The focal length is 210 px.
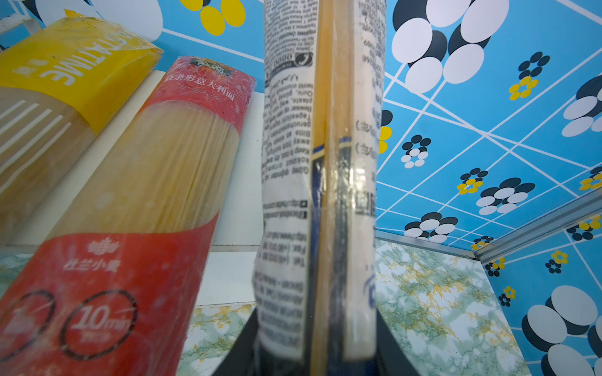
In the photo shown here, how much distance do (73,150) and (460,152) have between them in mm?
560

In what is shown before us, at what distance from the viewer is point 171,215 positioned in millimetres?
119

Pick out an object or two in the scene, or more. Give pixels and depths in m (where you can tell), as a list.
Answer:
- shelf (245, 195): 0.180 m
- text-covered bag (293, 163)
- red bag (156, 182): 0.127 m

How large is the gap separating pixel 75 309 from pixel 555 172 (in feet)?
2.403

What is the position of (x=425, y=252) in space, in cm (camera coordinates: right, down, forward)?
(33.2, 21.8, 63.1)

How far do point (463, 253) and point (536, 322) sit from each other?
0.210 meters

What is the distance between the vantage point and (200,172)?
0.149m

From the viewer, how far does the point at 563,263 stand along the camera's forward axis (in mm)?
534

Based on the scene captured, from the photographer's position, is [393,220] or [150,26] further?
[393,220]

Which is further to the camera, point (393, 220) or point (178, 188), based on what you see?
point (393, 220)

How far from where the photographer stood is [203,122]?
6.77 inches

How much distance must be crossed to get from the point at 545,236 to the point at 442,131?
1.584 ft

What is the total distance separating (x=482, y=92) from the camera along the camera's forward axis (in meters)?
0.355

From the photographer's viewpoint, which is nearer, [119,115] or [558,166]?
[119,115]

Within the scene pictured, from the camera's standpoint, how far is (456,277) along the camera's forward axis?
0.608 m

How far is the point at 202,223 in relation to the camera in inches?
5.22

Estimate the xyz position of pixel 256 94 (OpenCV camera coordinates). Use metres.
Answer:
(-0.075, -0.097, 0.274)

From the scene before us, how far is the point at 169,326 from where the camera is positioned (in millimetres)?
99
